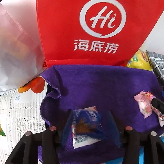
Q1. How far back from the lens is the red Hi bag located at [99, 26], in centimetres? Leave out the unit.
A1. 13.2

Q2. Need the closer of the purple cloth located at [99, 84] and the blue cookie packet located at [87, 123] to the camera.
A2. blue cookie packet

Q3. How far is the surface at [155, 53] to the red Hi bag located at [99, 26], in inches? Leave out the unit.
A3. 12.7

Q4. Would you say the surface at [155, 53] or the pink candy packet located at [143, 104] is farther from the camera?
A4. surface at [155, 53]

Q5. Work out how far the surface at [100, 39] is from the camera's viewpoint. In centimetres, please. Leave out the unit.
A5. 15.6

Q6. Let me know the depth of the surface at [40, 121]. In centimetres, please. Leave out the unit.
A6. 15.7

